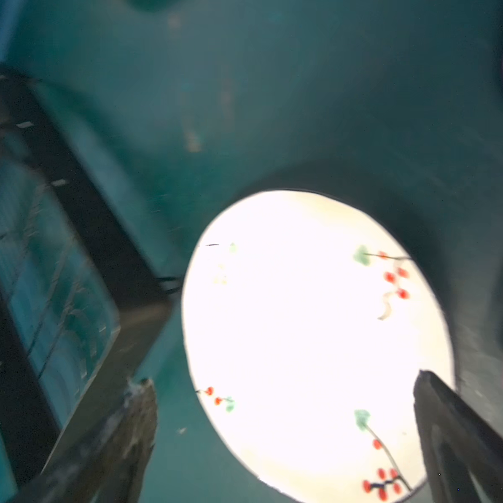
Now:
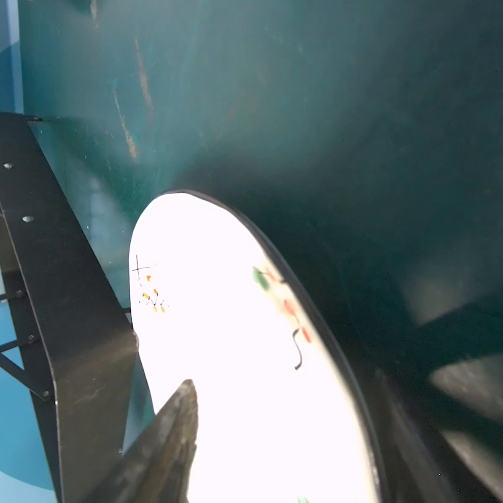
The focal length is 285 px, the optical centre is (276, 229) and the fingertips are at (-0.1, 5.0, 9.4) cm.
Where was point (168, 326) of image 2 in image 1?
[227, 292]
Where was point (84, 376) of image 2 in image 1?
[133, 328]
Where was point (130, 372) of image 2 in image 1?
[157, 333]
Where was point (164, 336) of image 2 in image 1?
[219, 299]
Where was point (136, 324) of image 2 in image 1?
[187, 290]
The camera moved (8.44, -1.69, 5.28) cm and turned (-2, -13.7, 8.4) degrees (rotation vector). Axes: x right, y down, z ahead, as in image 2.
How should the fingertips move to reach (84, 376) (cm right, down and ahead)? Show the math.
In image 1: (133, 328)
Lens distortion: small
Without the rotation = (133, 328) rotated by (2, 13.7, -8.4) degrees = (225, 323)
Parallax in x = 225 − 84 = 141 px
Pixels from centre = 225 − 276 = -51 px
Depth = (focal length × move right − pixels from centre × move ahead) ÷ parallax = (285 × 8.44 − (-51) × 5.28) ÷ 141 = (2405.4 − (-269.28)) ÷ 141 = 2674.68 ÷ 141 = 19.0 cm
Right of the camera ≈ -12.9 cm
Down from the camera ≈ 9.2 cm
Offset = (right, down, depth) − fingertips = (-12.9, 9.2, 19.0) − (-0.1, 5.0, 9.4) = (-12.8, 4.2, 9.6) cm
Between the fingers? no
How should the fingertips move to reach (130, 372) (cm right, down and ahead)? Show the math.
In image 1: (157, 333)
Lens distortion: small
Without the rotation = (157, 333) rotated by (2, 13.7, -8.4) degrees = (246, 326)
Parallax in x = 246 − 130 = 116 px
Pixels from centre = 246 − 276 = -30 px
Depth = (focal length × move right − pixels from centre × move ahead) ÷ parallax = (285 × 8.44 − (-30) × 5.28) ÷ 116 = (2405.4 − (-158.4)) ÷ 116 = 2563.8 ÷ 116 = 22.1 cm
Right of the camera ≈ -11.4 cm
Down from the camera ≈ 10.5 cm
Offset = (right, down, depth) − fingertips = (-11.4, 10.5, 22.1) − (-0.1, 5.0, 9.4) = (-11.3, 5.5, 12.7) cm
Between the fingers? no
